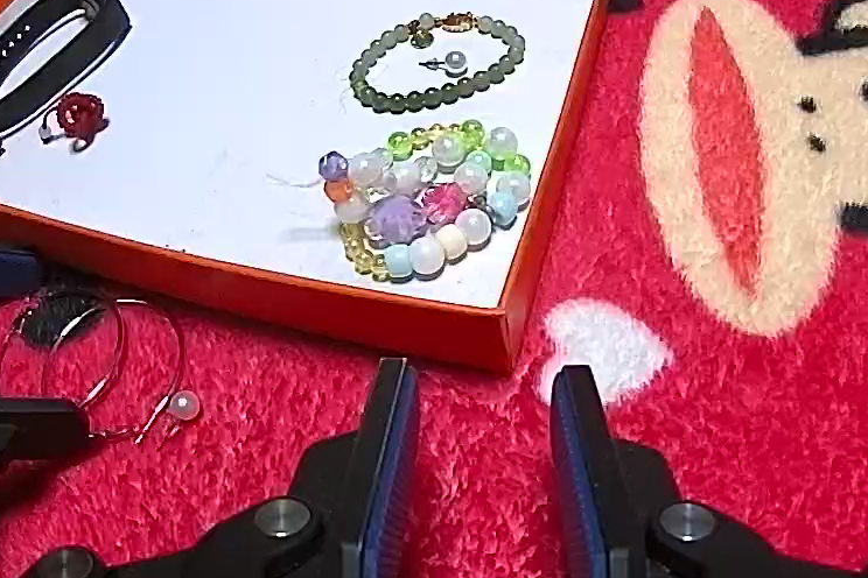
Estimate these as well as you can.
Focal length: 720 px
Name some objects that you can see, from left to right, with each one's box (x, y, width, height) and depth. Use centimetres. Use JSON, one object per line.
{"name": "colorful beaded bracelet", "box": [318, 120, 213, 162], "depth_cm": 19.6}
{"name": "colorful beaded bracelet", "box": [350, 12, 176, 101], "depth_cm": 23.3}

